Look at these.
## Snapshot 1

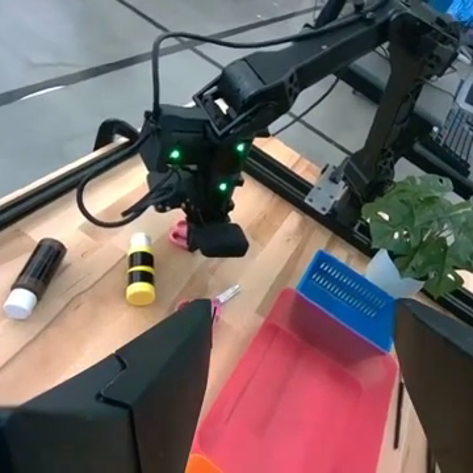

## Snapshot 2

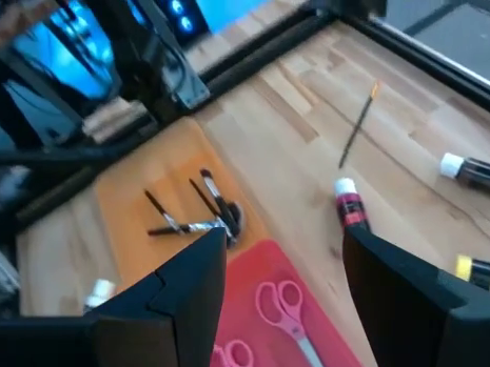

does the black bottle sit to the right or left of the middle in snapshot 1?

left

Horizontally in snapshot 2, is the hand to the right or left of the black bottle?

left

